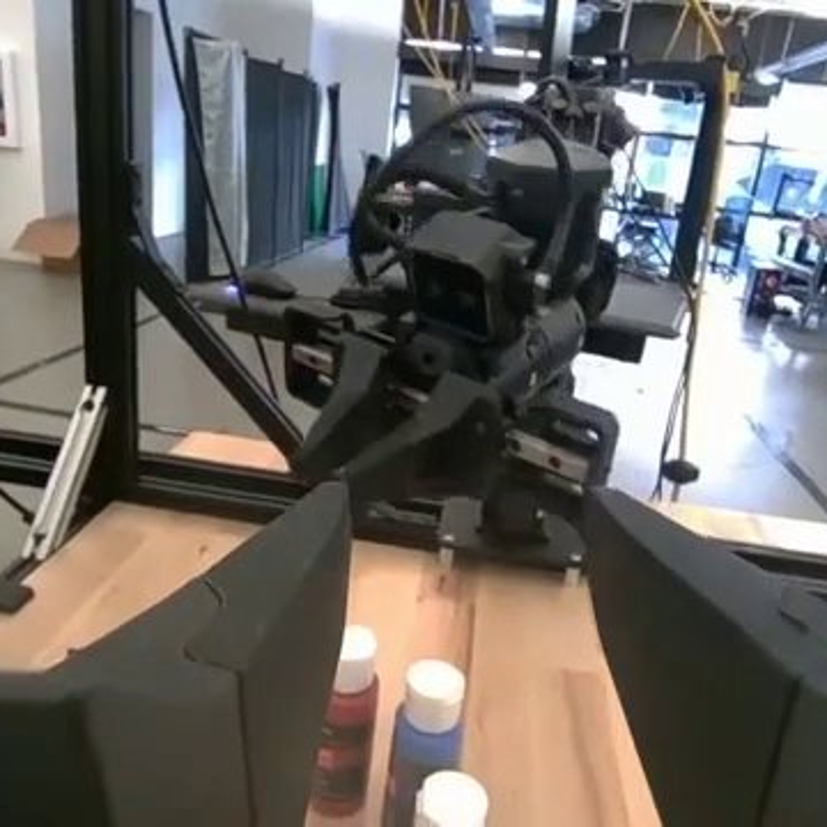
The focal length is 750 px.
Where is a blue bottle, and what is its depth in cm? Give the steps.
Pixel: (430, 710)
Opposite edges: (395, 741), (461, 749)
Size in pixels = √((461 − 395)² + (749 − 741)²) = 66 px
Actual size ≈ 3.1 cm
Distance from the camera = focal length × actual size / size in pixels = 750 × 3.1 / 66 = 35.2 cm
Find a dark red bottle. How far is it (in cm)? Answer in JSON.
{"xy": [345, 756], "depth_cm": 37.4}
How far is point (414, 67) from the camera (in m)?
5.260
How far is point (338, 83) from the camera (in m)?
5.460
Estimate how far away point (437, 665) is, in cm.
35.3
